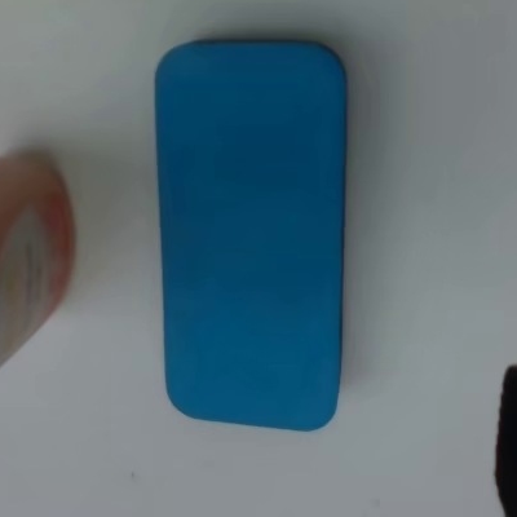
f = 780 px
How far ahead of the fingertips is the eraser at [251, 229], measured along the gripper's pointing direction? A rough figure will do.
Roughly 9 cm
